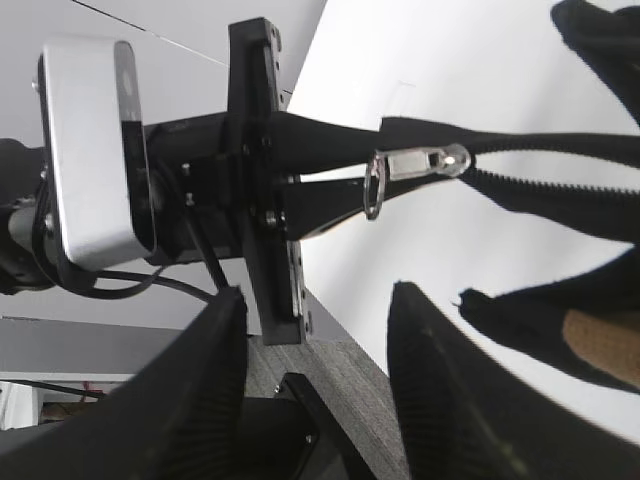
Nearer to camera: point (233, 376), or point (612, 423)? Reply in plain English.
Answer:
The closer one is point (233, 376).
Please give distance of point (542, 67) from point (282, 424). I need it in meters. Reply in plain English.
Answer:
Around 0.394 meters.
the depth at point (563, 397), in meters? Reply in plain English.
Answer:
The depth is 0.319 meters.
